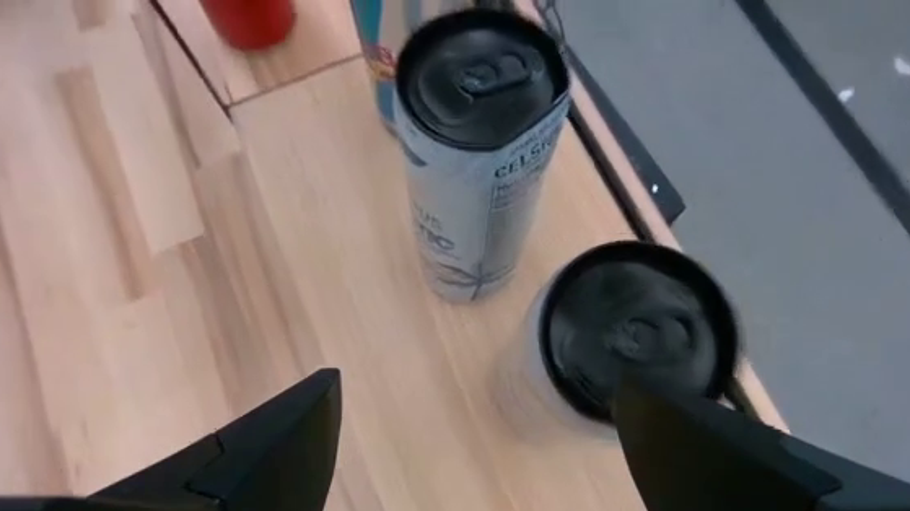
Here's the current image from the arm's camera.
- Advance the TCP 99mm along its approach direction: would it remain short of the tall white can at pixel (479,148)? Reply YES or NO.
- NO.
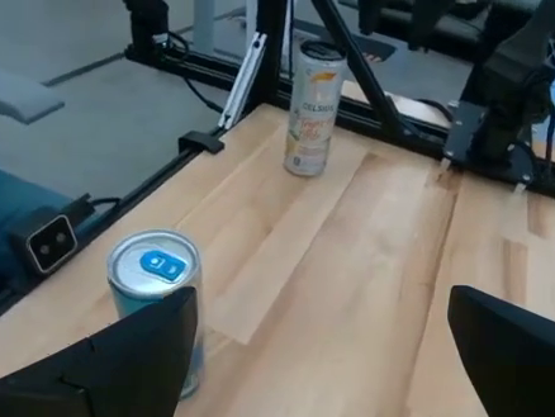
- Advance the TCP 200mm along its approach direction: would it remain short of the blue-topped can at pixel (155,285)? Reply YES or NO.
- NO.
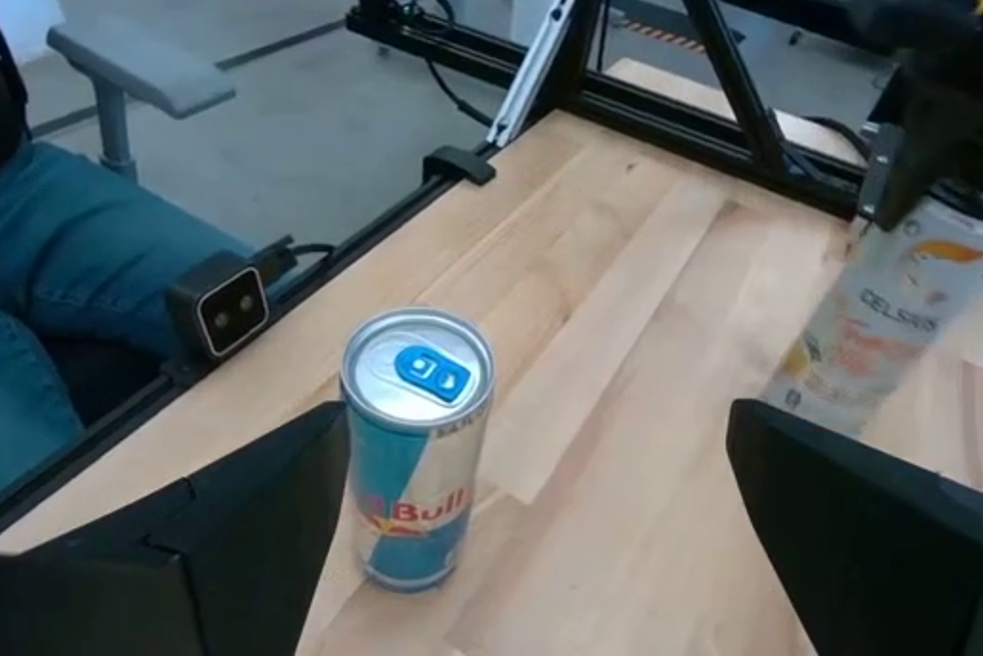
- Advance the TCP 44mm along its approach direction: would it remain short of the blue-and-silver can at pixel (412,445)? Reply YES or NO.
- YES.
